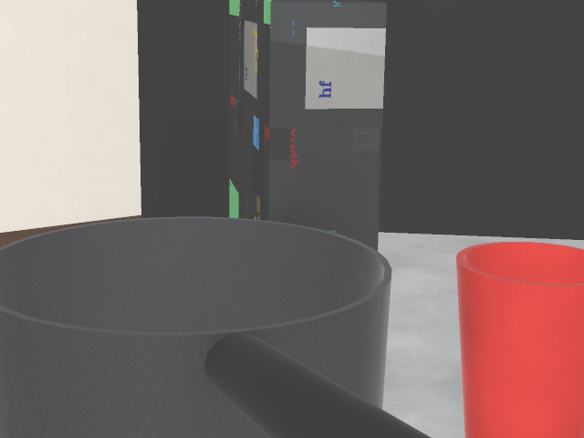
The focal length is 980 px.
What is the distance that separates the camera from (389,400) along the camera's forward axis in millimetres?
506

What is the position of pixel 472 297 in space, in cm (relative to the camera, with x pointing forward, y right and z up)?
(39.0, 7.2, -3.1)

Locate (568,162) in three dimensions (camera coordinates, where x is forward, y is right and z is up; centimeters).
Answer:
(98.1, 27.8, 5.6)

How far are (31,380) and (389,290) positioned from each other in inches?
5.47

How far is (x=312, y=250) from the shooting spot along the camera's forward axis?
466 millimetres

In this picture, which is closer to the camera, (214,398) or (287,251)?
(214,398)

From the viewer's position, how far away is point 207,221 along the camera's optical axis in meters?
0.48

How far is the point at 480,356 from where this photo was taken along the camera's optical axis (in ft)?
1.29

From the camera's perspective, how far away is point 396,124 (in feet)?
3.25

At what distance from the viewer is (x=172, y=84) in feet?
3.29

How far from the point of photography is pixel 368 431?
0.20 metres

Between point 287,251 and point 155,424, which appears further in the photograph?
point 287,251

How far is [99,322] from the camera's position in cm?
47.7

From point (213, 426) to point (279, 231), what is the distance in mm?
158

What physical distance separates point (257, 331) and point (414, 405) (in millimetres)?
195

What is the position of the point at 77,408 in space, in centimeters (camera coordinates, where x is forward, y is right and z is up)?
(33.4, -7.3, -6.4)

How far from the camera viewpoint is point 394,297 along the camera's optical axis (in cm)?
67.5

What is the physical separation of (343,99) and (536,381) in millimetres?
167

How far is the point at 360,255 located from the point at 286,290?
0.06 m

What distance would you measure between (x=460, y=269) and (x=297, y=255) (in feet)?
0.33
